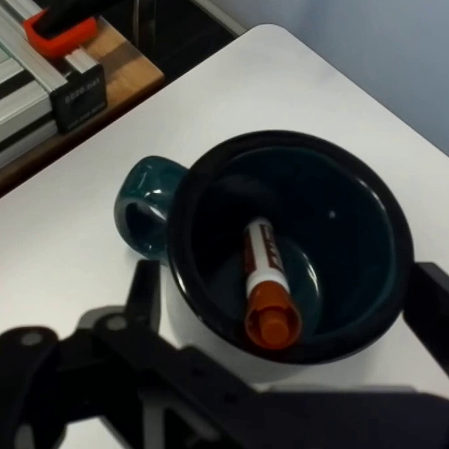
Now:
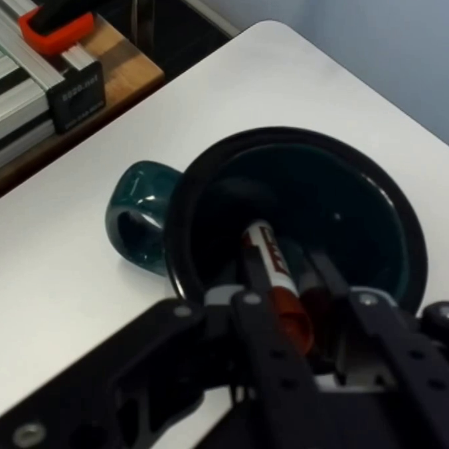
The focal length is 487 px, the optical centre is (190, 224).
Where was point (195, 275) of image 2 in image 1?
[196, 271]
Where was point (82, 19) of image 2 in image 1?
[85, 23]
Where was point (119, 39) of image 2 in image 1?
[121, 41]
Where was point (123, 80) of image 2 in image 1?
[124, 81]
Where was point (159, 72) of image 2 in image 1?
[160, 74]
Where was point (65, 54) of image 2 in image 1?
[68, 57]
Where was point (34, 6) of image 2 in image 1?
[39, 10]
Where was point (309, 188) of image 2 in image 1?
[303, 191]
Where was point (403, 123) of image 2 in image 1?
[397, 127]
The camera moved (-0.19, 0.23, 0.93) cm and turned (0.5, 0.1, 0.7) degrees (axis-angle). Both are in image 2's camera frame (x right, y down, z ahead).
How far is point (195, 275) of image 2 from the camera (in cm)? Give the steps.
In image 1: (196, 271)
Lens distortion: small
Corrected for the turn = (196, 271) rotated by (-0.5, -0.1, -0.7) degrees = (196, 275)
Disparity in x = 196 - 195 = 1 px, too small to triangulate
Estimated depth ~ 17.7 cm
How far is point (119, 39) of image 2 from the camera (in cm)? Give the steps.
In image 1: (121, 41)
Lens distortion: small
Corrected for the turn = (121, 41) rotated by (-0.5, -0.1, -0.7) degrees = (118, 47)
Disparity in y = 47 - 39 = 8 px, too small to triangulate
Estimated depth ~ 33.9 cm
